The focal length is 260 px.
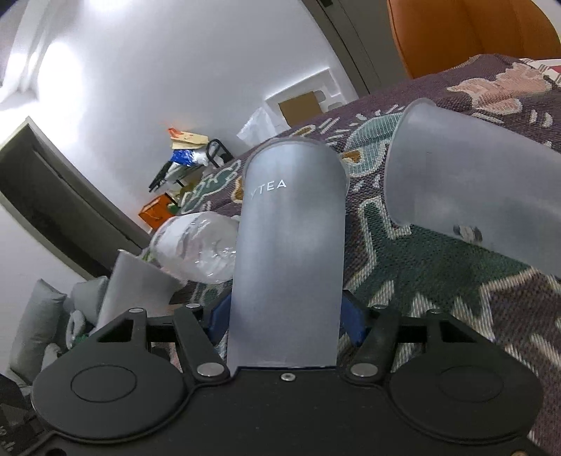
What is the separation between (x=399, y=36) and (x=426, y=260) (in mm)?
497

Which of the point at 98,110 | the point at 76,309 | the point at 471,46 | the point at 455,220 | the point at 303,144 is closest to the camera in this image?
the point at 455,220

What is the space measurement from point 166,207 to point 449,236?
234.0cm

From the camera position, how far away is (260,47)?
120.6 centimetres

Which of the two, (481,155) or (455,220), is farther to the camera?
(455,220)

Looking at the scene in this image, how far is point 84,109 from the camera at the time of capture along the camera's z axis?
150.1cm

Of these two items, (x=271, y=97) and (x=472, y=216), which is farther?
(x=271, y=97)

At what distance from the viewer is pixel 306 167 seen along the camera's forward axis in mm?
135

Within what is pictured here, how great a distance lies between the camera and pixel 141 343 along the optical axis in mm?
66

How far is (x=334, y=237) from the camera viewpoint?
4.83 inches

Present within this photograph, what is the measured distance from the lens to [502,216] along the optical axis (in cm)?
9.3

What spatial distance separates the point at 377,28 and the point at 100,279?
207.3 centimetres

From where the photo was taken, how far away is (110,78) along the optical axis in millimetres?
1324

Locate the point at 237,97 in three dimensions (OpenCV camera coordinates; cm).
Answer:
(-31.9, -85.1, 146.9)

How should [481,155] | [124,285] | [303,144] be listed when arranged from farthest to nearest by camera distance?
[124,285], [303,144], [481,155]

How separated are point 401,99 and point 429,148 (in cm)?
23.0

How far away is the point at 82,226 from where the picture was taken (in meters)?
2.23

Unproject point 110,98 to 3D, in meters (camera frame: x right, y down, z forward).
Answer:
(-1.348, -1.023, 1.451)

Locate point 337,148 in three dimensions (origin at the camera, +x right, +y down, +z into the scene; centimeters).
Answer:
(5.6, -9.4, 27.7)

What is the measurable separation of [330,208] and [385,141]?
0.16 metres

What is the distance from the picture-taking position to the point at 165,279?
249mm

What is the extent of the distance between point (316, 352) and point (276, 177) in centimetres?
8.7

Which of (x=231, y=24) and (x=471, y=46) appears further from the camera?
(x=231, y=24)
